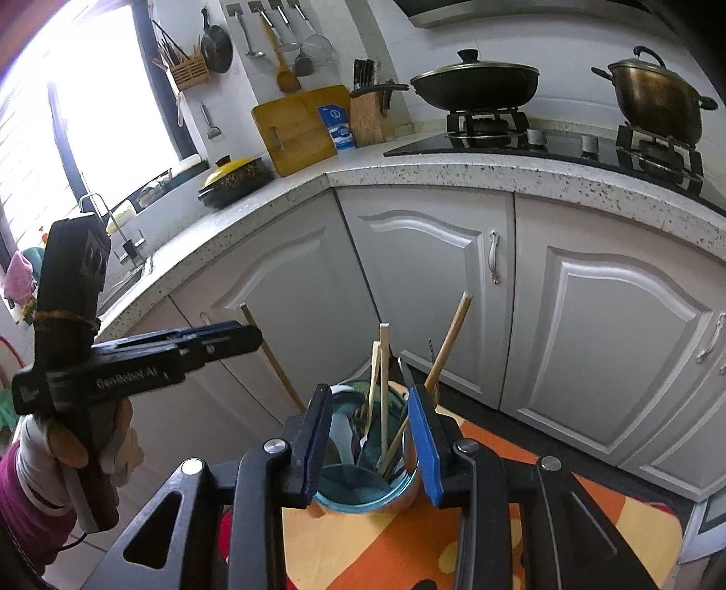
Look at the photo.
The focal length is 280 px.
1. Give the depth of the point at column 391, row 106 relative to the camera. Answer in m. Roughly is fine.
0.79 m
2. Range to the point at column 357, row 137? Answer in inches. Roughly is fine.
33 in
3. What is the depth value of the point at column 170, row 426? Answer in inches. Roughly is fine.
21 in
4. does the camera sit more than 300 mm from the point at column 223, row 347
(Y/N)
N
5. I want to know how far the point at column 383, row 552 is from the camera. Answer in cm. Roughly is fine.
24 cm
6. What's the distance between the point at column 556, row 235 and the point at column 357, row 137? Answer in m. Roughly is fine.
0.79 m
